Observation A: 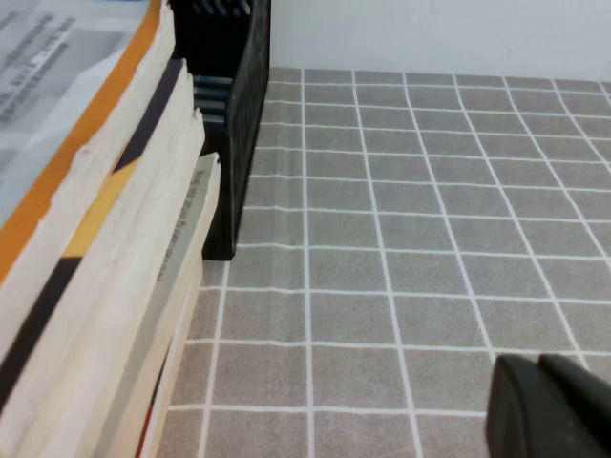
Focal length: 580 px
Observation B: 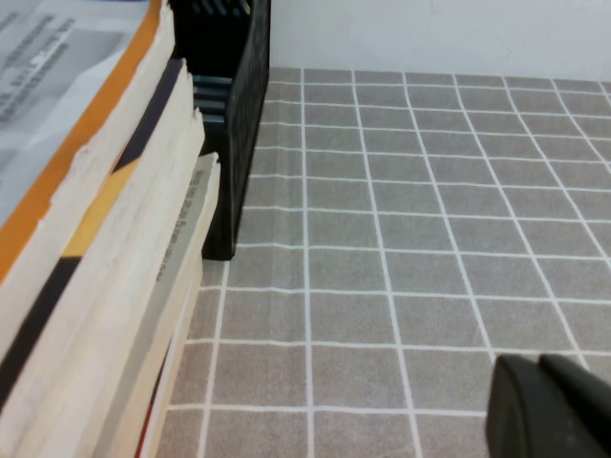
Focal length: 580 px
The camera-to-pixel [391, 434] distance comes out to 10.7 inches.
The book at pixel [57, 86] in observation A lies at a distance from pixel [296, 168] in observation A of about 10.1 inches.
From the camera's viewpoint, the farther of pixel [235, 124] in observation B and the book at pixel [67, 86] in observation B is pixel [235, 124] in observation B.
